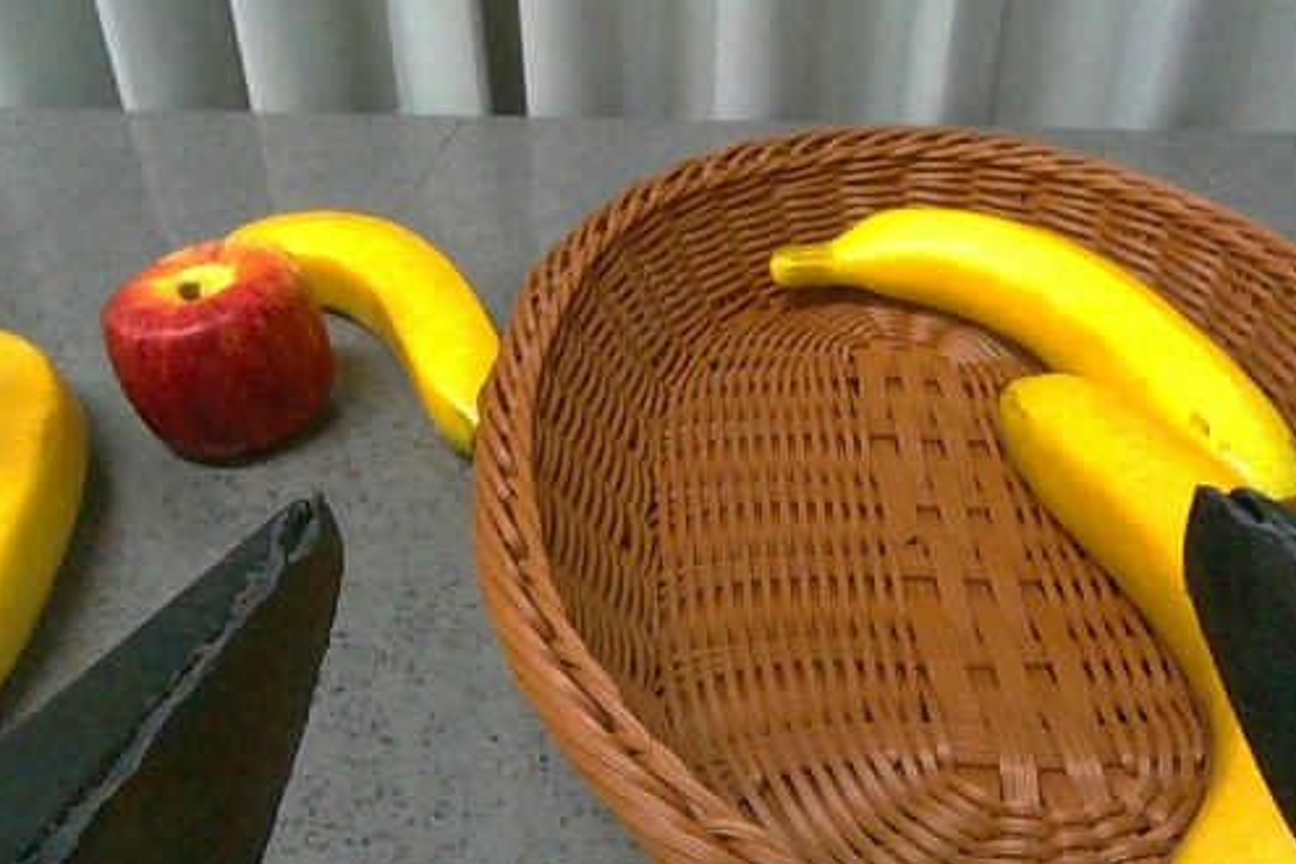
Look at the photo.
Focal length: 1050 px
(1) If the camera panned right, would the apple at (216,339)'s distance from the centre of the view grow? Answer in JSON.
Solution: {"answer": "yes"}
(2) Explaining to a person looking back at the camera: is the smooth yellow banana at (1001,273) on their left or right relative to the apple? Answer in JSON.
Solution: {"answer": "left"}
